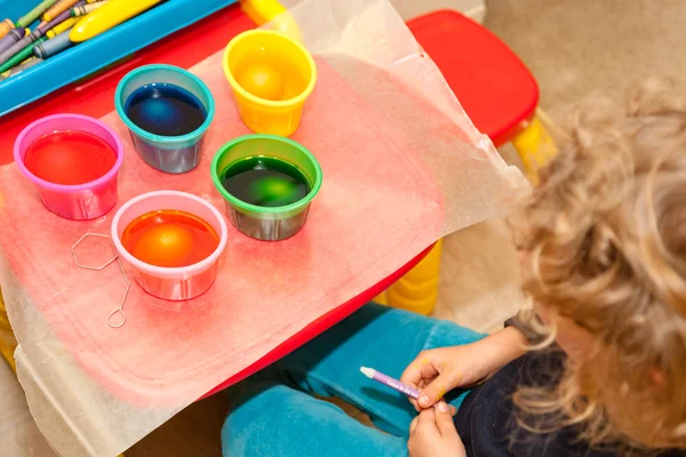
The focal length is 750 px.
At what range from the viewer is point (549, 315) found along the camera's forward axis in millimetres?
566

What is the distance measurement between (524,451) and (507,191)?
0.95 ft

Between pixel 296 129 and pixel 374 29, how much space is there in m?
0.19

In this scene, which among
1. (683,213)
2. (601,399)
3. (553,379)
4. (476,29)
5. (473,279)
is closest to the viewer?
(683,213)

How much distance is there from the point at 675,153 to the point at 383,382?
39 centimetres

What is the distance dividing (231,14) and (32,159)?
30 centimetres

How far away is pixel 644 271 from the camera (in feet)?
1.50

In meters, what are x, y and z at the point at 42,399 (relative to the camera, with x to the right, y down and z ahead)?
(-0.26, 0.15, 0.64)

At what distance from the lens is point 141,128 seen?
0.71m

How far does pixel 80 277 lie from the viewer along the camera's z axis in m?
0.68

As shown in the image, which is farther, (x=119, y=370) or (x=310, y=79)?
(x=310, y=79)

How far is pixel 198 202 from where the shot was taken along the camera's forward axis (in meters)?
0.69

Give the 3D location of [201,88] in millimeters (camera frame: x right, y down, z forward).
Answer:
(-140, -139, 746)

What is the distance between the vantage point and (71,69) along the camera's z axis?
2.46 feet

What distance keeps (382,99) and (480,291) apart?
56 cm

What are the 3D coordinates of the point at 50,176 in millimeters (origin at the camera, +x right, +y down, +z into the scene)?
(-269, -48, 692)

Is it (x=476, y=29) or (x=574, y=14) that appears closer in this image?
(x=476, y=29)

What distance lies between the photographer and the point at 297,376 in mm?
872

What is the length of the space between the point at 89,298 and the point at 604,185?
1.45 feet

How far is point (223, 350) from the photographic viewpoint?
656mm

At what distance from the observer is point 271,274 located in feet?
2.30

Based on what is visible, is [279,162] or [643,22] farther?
[643,22]

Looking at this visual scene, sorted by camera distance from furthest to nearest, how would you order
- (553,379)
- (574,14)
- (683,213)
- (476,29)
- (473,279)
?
(574,14) → (473,279) → (476,29) → (553,379) → (683,213)
